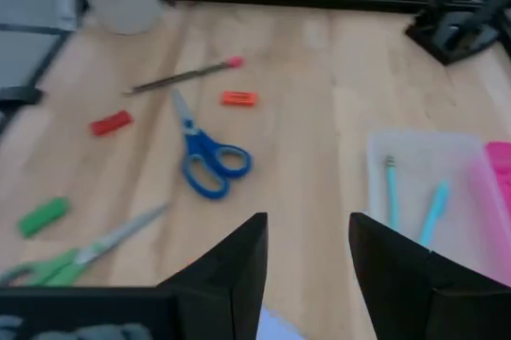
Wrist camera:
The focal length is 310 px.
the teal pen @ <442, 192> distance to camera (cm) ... 34.5
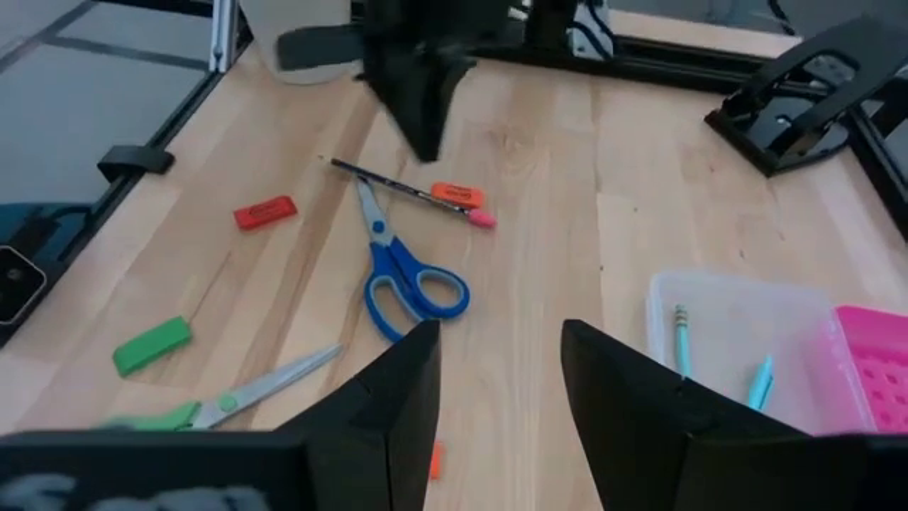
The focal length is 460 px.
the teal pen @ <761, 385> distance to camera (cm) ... 32.3
